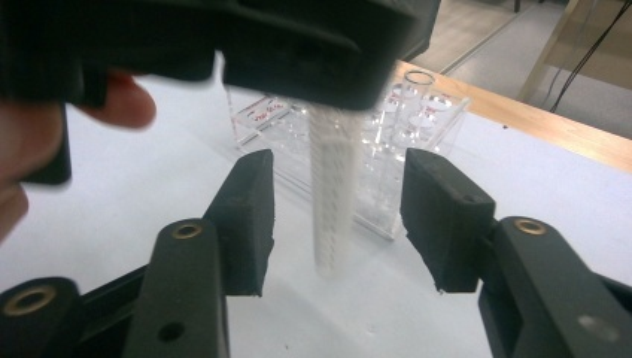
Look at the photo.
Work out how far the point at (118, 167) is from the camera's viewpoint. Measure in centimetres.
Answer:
It's 25.8 centimetres away.
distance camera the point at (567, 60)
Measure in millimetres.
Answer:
Estimated at 1159 millimetres.
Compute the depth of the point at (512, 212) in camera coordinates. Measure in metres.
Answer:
It's roughly 0.240 metres from the lens.
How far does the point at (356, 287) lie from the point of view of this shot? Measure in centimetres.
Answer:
That's 19.5 centimetres.
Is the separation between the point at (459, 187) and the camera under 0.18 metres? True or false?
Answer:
true
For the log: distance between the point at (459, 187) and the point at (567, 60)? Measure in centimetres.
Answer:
Approximately 145.0 centimetres.
